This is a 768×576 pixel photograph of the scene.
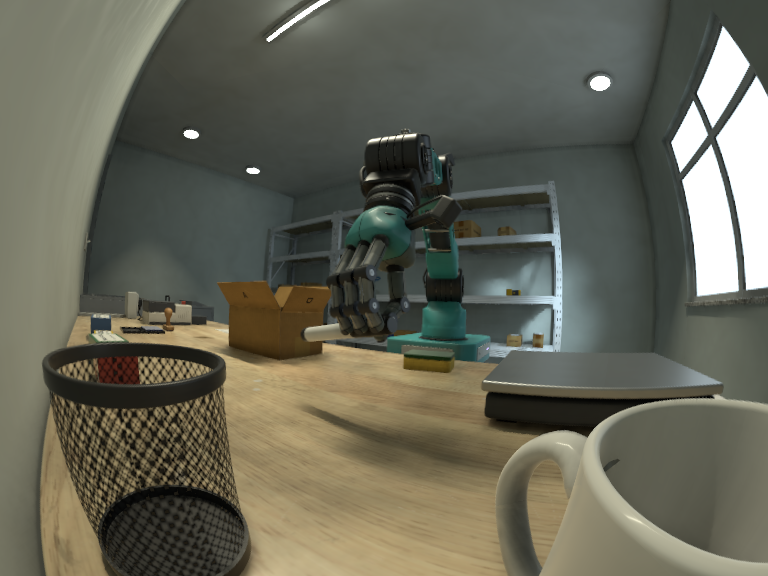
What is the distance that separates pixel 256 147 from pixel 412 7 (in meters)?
2.313

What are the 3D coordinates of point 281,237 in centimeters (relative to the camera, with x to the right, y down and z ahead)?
(-160.4, -79.0, 431.0)

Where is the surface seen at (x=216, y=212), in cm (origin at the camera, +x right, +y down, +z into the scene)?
(-222.1, -100.1, 332.4)

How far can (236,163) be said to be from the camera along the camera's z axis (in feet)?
10.232

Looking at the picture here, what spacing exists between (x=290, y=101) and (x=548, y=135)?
243.8 centimetres

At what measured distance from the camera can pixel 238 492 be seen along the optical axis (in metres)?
0.136

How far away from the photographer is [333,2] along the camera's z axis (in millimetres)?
1077

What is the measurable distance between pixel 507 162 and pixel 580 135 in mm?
870

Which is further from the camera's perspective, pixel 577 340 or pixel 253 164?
pixel 253 164

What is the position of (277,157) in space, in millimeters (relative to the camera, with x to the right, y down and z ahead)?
(-1271, -1558, 3070)

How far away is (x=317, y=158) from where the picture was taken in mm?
3151

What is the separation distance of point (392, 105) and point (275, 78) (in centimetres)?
100.8

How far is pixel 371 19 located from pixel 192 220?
3047 mm

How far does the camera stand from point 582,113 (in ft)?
5.907

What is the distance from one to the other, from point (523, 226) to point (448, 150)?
114.9cm

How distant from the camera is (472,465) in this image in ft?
0.624

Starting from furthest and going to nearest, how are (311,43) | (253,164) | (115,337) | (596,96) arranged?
(253,164)
(596,96)
(311,43)
(115,337)

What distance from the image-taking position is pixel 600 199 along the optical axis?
2.193 m

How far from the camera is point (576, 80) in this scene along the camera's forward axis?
1445 mm

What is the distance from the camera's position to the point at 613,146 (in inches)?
81.99

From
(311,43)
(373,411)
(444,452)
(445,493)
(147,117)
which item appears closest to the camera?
(445,493)

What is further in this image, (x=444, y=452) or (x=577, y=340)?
(x=577, y=340)

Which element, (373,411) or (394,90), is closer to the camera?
(373,411)
